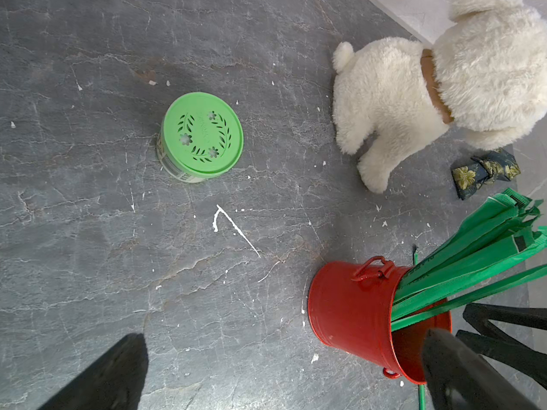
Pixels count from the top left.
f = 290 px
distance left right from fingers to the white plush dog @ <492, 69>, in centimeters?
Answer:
19.6 centimeters to the right, more or less.
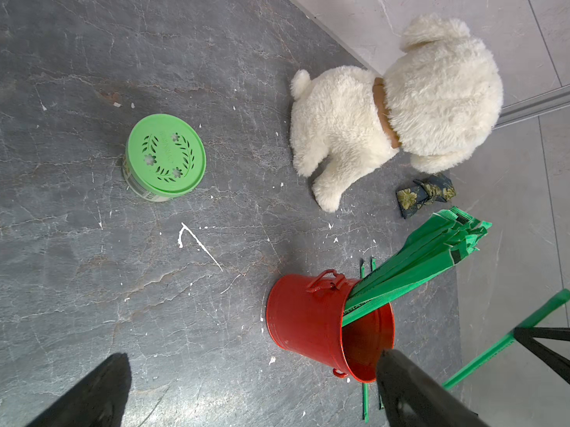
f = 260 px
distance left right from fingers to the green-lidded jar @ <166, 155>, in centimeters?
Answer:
7.6 centimeters to the left, more or less.
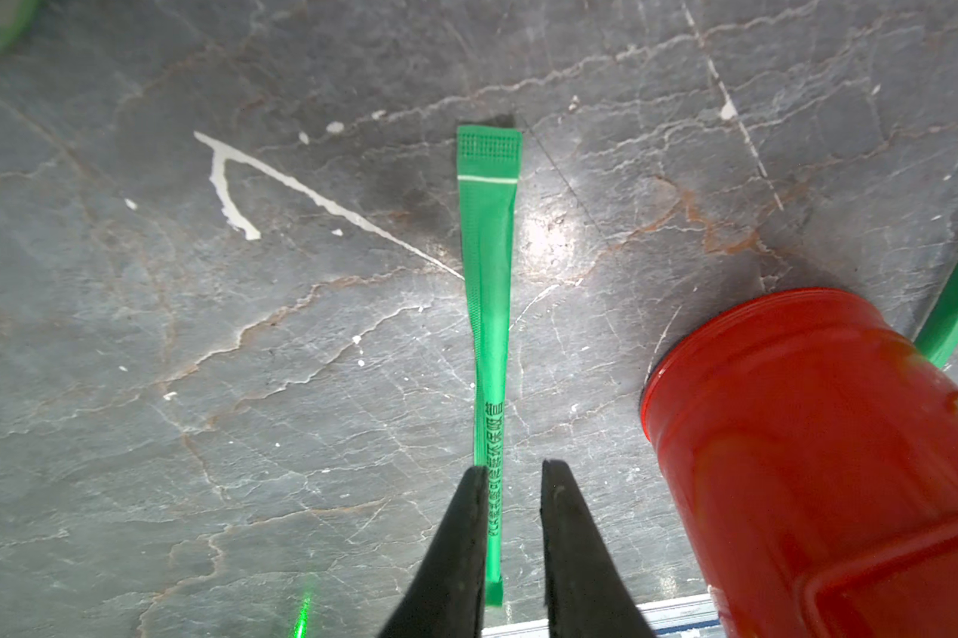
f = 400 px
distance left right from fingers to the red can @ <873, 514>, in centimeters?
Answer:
7.3 centimeters to the right, more or less.
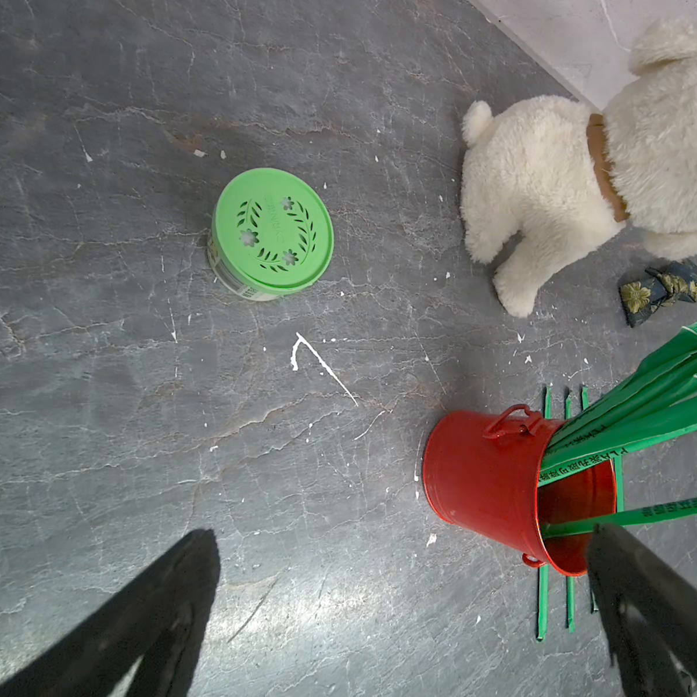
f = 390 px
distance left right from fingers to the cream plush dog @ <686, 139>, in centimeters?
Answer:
18.8 centimeters to the right, more or less.
